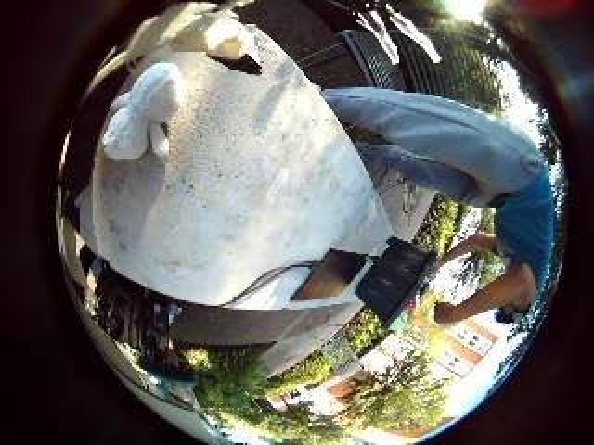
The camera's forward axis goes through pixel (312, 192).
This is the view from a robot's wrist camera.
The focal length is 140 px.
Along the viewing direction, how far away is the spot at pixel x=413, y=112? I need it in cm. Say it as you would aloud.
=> twenty-five centimetres
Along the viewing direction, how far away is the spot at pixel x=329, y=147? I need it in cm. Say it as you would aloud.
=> thirty-one centimetres
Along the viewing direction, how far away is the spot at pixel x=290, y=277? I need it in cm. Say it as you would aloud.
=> forty centimetres
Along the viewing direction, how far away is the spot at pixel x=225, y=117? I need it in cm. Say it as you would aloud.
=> eighteen centimetres
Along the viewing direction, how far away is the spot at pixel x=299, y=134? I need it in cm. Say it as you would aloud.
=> twenty-six centimetres
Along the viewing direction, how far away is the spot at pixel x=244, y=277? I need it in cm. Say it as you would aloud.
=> thirty centimetres
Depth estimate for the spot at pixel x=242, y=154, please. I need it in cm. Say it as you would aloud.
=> twenty-two centimetres
